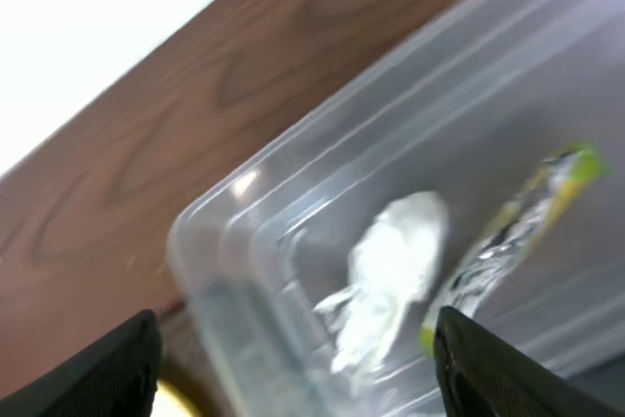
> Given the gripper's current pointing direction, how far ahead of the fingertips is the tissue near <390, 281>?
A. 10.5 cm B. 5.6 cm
A.
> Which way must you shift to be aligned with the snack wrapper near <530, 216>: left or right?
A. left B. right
B.
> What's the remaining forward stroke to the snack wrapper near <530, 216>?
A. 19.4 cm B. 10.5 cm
B.
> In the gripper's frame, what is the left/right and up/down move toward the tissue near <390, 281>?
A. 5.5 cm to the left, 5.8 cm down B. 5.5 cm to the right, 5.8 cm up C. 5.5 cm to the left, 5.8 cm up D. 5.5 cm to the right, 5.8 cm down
D.
